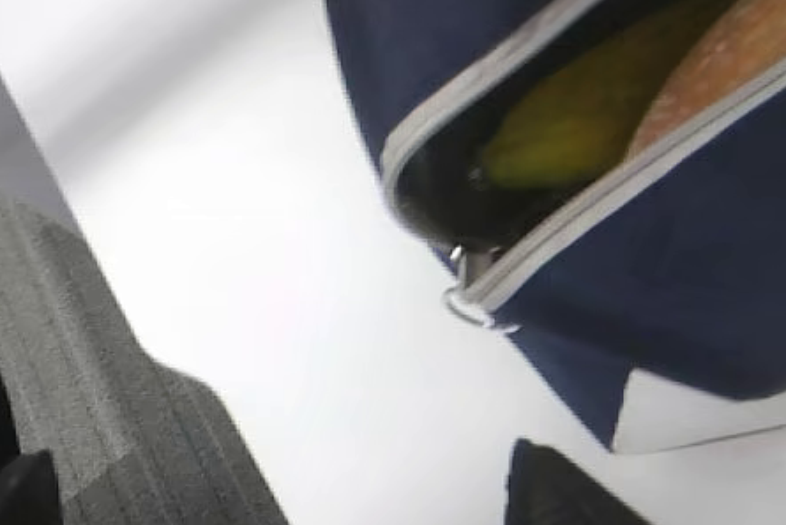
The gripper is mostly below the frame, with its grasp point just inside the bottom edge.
In end-effector coordinates, the vertical delta from the gripper's pointing axis to the bag at (691, 276) is 0.3 centimetres up.
The estimated depth of the bag at (691, 276) from the camera is 19.6 centimetres.
